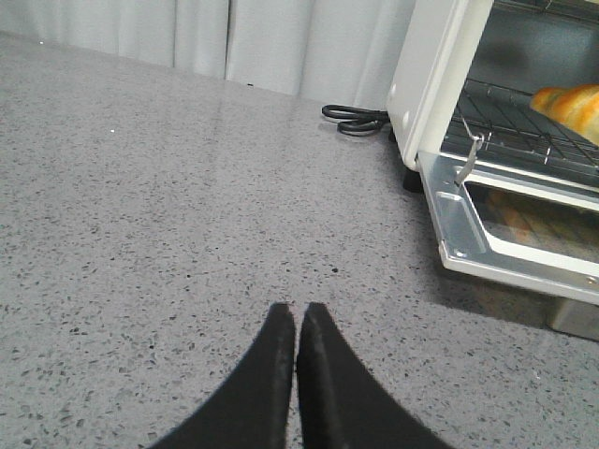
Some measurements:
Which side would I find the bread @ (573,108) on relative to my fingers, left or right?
Right
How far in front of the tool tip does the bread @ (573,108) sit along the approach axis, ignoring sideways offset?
287 mm
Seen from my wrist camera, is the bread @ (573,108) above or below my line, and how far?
Up: 13 mm
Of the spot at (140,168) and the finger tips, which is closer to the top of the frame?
The spot at (140,168)
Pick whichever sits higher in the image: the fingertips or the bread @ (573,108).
The bread @ (573,108)
